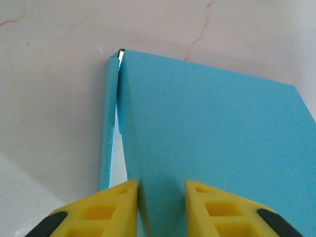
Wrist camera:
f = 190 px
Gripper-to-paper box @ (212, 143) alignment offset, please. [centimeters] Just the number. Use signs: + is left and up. (-3.1, +0.8)
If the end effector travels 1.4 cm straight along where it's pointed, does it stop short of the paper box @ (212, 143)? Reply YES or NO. YES
